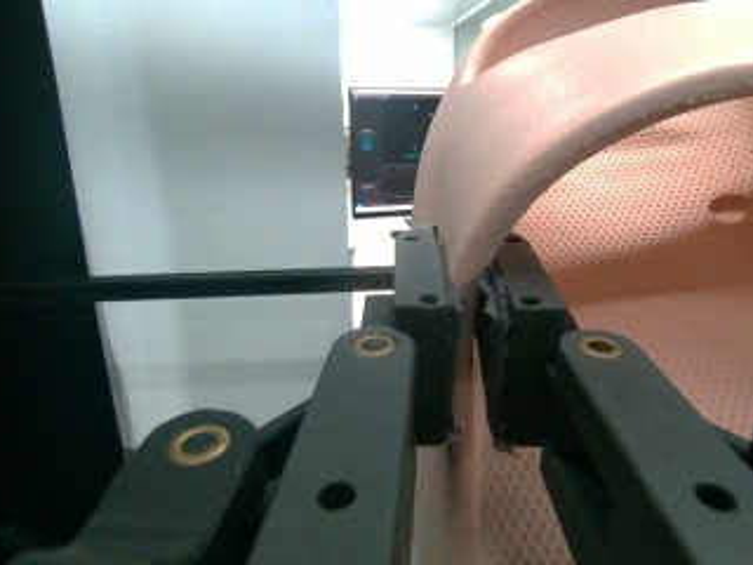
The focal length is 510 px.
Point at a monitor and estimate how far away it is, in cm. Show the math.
Location: (391, 114)
Opposite edges: (395, 90), (395, 213)
Apparent size = 213 - 90 = 123 px
Physical size ≈ 34.2 cm
Depth = focal length × physical size / apparent size = 510 × 34.2 / 123 = 141.8 cm
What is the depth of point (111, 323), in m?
1.472
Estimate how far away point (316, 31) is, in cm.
132.1
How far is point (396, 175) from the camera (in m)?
1.490
